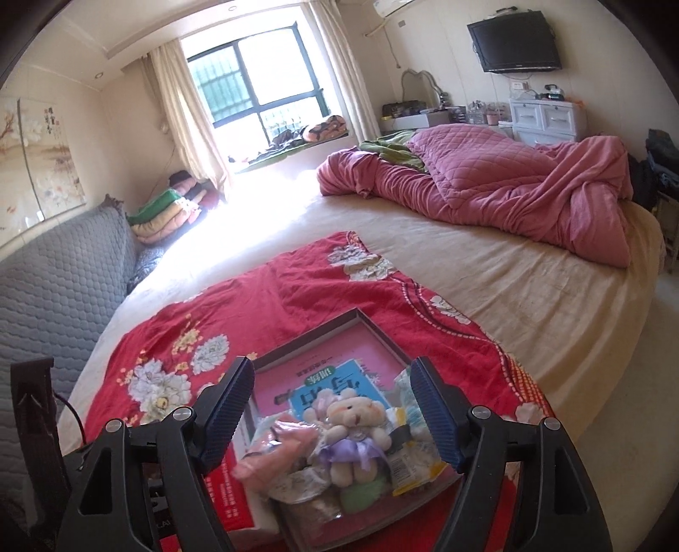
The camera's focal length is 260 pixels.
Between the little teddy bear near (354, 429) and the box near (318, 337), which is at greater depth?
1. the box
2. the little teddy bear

1

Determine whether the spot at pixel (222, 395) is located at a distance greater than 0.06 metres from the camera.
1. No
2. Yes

2

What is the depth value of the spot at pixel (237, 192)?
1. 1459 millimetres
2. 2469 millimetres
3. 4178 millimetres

2

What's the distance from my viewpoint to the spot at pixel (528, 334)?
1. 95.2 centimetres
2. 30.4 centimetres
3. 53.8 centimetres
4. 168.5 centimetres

2

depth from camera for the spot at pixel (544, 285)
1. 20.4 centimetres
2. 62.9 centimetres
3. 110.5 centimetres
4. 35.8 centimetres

4

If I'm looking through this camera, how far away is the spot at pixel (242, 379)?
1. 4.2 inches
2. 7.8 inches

1

